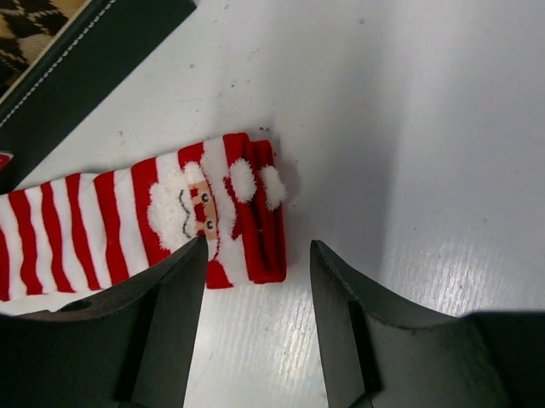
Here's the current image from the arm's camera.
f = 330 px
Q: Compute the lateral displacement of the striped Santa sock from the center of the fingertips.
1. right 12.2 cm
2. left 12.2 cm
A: 2.
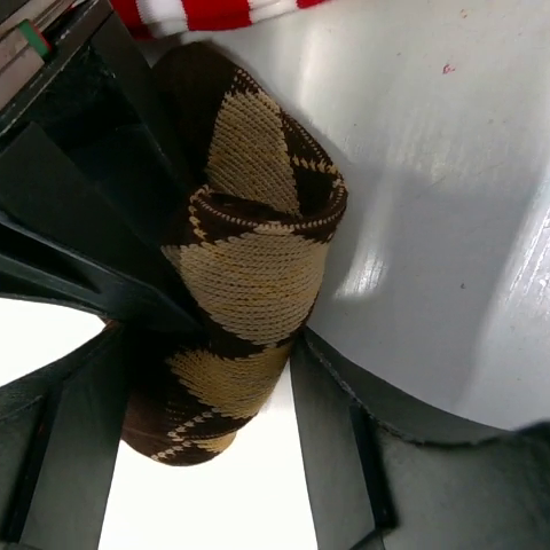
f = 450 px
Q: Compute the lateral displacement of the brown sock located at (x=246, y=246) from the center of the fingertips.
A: Right 1.0 cm.
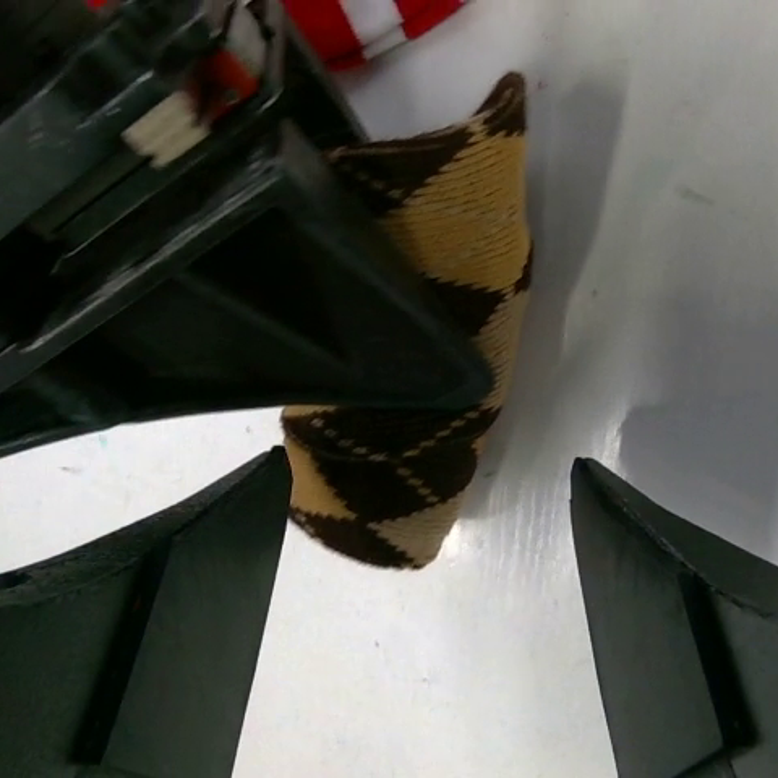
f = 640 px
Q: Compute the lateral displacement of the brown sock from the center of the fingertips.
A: Left 1.2 cm.
